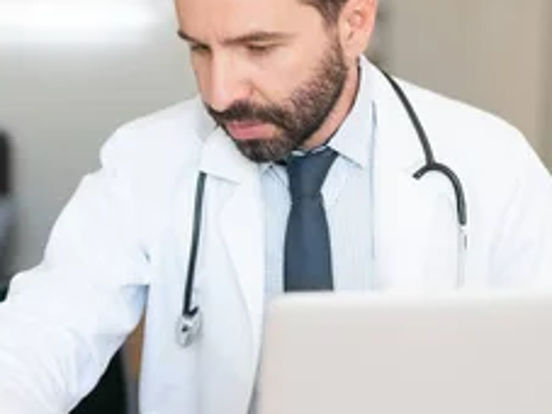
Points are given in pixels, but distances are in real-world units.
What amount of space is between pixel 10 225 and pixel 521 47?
2588 mm

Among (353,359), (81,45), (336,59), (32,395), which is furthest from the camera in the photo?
(81,45)

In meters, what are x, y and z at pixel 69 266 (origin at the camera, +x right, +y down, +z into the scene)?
(-0.24, 0.07, 1.58)

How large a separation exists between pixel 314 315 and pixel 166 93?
5.27 m

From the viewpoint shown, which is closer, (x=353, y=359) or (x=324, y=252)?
(x=353, y=359)

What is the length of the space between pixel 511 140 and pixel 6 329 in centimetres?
70

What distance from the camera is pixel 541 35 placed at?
6.20 metres

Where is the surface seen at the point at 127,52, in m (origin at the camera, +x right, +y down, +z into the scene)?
(-0.68, -0.70, 6.10)

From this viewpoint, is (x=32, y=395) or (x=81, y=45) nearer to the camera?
(x=32, y=395)

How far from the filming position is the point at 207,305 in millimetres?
1656

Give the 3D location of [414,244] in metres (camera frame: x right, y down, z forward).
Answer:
(0.17, 0.05, 1.65)

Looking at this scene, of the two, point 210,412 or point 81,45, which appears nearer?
point 210,412

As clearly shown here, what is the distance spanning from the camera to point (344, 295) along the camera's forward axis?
3.06ft

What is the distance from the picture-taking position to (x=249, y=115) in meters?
1.50

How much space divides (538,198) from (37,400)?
2.31ft

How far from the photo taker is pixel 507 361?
3.16 feet

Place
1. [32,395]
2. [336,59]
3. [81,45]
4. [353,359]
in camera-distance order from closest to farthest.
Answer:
[353,359]
[32,395]
[336,59]
[81,45]

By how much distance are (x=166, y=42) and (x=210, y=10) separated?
4.67m

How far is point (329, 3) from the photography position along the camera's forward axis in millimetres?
1535

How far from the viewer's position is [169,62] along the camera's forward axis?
613 centimetres

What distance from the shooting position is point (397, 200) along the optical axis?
1656 mm

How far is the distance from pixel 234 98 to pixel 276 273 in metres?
0.25

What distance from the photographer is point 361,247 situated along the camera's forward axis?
1.66 metres
